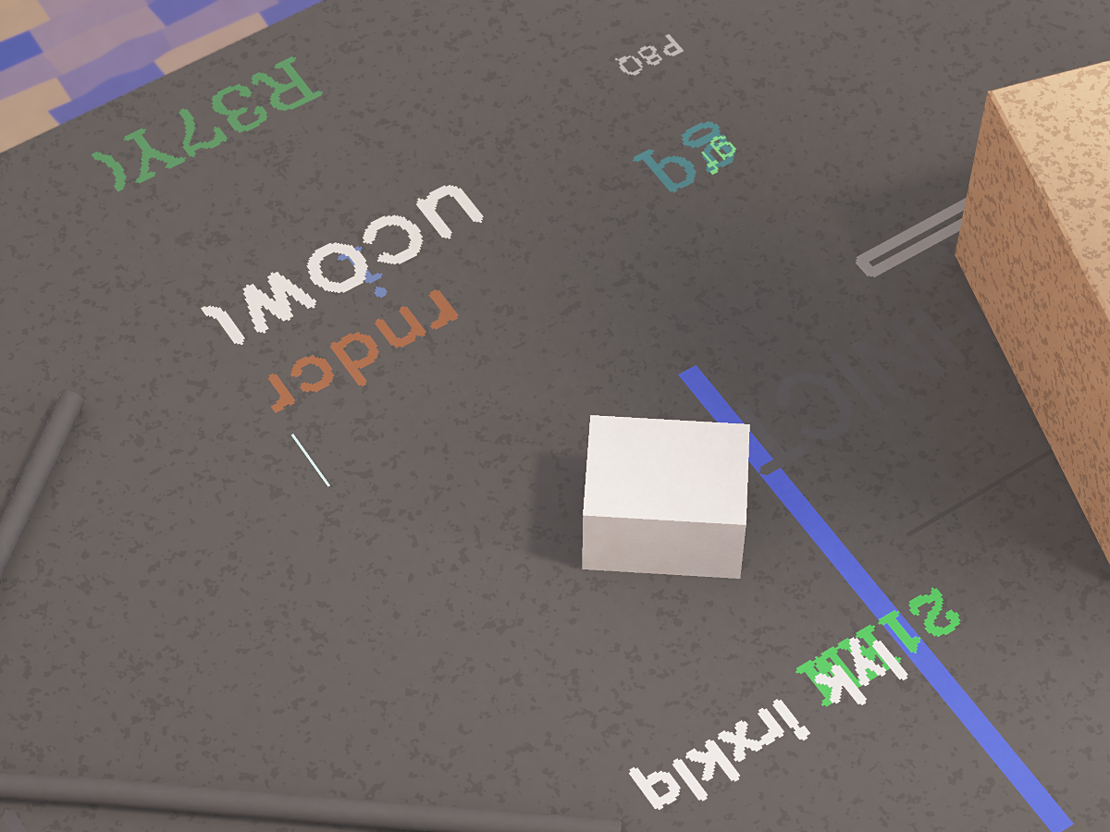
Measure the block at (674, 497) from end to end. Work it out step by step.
Actual size ~ 3.8 cm
Edge pixels: (585, 492), (746, 501)
Size in pixels = sqrt((746 - 585)**2 + (501 - 492)**2) = 161 px
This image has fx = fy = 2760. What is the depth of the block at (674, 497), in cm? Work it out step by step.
Distance from the camera = focal length * actual size / size in pixels = 2760 * 3.8 / 161 = 65.1 cm
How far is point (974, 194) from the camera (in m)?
0.697
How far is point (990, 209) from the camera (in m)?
0.689
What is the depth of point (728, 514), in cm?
65.1
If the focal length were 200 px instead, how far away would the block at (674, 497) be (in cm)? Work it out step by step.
Distance from the camera = focal length * actual size / size in pixels = 200 * 3.8 / 161 = 4.7 cm
